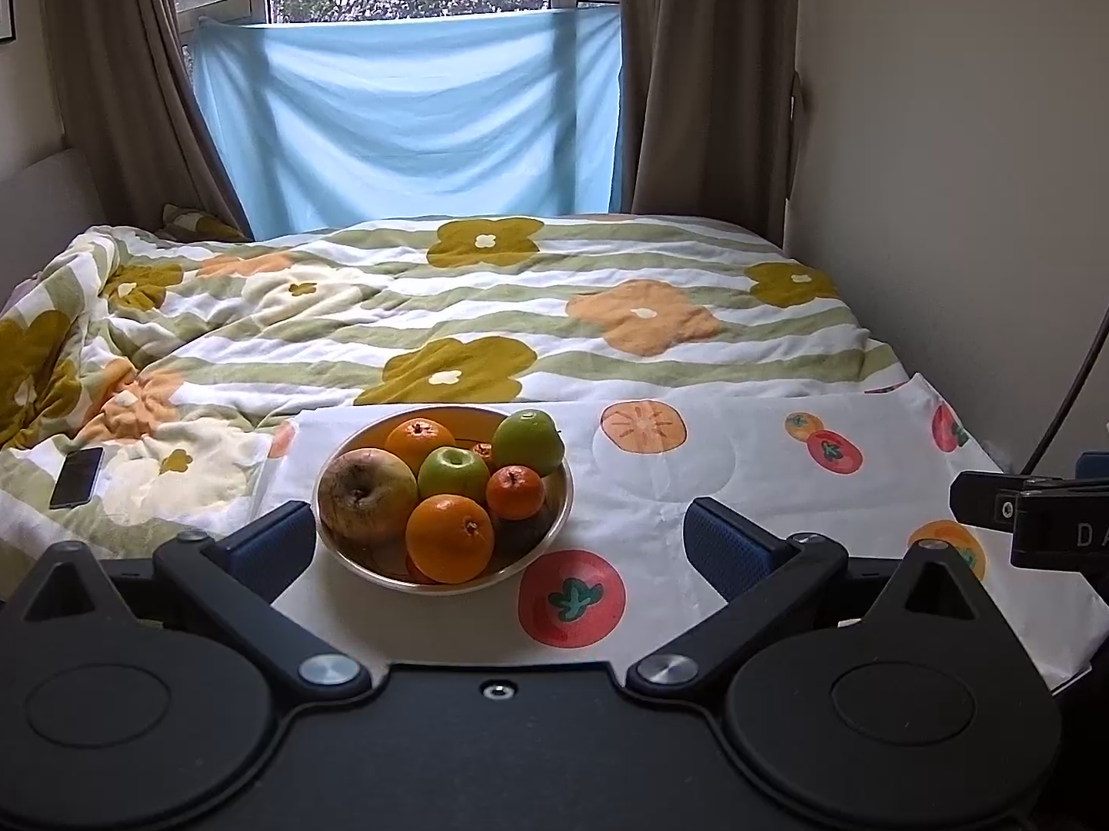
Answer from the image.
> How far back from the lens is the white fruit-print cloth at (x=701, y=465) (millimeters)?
About 486 mm.
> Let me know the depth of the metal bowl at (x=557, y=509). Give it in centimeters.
About 41.5 cm.
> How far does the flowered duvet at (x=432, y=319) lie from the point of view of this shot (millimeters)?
About 1088 mm.
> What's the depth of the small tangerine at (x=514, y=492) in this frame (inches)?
About 14.7 in.
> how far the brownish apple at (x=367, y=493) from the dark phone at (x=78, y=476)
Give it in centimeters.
About 66.3 cm.
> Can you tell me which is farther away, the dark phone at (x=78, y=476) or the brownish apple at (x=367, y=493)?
The dark phone.
